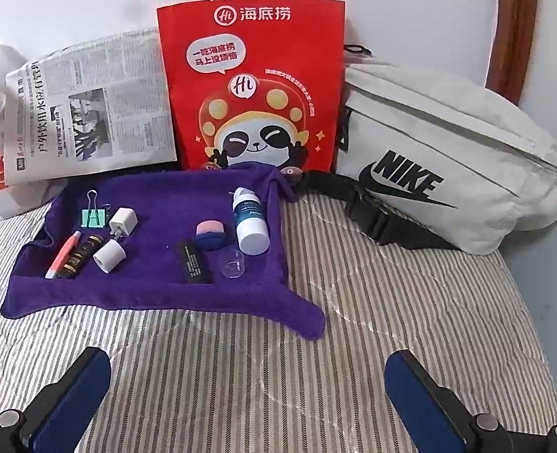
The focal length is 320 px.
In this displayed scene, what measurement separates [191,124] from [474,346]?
0.450m

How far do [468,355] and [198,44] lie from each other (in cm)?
47.3

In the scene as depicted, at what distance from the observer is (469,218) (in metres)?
0.356

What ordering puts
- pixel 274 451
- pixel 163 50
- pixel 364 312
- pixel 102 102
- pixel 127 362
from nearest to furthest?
pixel 274 451 → pixel 127 362 → pixel 364 312 → pixel 163 50 → pixel 102 102

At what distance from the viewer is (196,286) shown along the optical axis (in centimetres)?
30.1

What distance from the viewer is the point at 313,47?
360 mm

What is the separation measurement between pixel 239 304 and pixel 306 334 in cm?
7.2

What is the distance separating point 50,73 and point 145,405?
457 millimetres

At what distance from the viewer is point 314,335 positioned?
0.292 metres

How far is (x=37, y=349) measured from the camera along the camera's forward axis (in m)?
0.268

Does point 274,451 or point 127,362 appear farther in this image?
point 127,362

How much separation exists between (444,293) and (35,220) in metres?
0.624

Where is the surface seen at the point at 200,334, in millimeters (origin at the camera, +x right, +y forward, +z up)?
(-76, 299, -106)

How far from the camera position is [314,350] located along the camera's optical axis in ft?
0.948

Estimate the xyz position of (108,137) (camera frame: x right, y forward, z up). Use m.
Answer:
(-0.241, 0.407, 0.134)

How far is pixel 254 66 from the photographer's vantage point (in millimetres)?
376

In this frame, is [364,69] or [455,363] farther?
[364,69]

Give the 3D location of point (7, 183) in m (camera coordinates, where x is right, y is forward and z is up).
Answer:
(-0.373, 0.330, 0.072)

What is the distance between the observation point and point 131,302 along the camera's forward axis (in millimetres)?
307

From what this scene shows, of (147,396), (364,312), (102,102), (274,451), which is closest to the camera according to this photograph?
(274,451)

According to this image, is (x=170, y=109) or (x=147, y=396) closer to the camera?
(x=147, y=396)

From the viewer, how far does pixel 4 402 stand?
8.27 inches

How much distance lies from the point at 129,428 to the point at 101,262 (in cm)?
19.4
